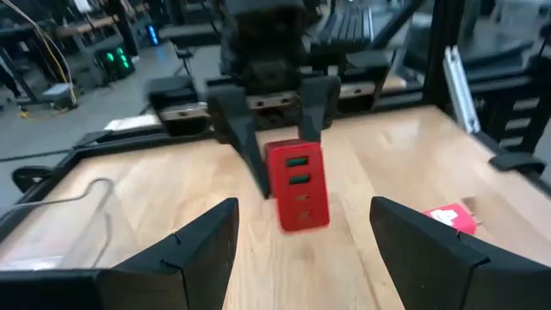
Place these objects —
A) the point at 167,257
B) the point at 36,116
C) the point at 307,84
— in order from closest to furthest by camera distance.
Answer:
the point at 167,257 → the point at 307,84 → the point at 36,116

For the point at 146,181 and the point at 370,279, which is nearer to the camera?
the point at 370,279

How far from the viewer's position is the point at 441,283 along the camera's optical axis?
67mm

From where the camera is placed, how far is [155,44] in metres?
5.176

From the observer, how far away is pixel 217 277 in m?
0.081

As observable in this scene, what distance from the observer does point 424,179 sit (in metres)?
0.375

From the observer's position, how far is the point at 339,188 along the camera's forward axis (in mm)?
388

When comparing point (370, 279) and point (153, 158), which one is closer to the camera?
point (370, 279)

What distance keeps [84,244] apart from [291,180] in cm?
36.9

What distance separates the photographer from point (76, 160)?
558mm

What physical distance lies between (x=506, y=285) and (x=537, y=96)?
670 millimetres

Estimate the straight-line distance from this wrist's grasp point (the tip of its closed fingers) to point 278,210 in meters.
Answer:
0.034

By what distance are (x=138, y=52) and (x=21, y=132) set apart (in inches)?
91.28

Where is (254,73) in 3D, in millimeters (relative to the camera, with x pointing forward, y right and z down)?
(208, -18, -63)

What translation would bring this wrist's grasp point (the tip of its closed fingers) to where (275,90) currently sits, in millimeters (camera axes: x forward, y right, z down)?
(107, -12, -71)

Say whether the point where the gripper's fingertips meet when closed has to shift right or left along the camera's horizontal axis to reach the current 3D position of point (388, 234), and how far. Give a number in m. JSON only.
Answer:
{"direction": "right", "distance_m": 0.026}

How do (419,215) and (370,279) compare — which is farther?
(370,279)

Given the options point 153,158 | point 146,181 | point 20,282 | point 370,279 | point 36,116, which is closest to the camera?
point 20,282

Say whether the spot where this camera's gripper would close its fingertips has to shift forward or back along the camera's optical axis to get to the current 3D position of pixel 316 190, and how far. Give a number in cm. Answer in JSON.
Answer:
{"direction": "forward", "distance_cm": 3.0}

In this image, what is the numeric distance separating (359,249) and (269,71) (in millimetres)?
211

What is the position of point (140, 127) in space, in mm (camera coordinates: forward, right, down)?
(616, -304, -67)

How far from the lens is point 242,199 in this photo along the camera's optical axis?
0.400 meters

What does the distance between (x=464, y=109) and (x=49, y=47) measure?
4781 millimetres

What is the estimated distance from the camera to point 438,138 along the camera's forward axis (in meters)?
0.449

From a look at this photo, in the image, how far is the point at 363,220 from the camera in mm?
334

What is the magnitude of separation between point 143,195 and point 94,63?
4.566 meters

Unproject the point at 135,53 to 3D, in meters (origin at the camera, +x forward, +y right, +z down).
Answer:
(4.727, -2.429, -1.783)
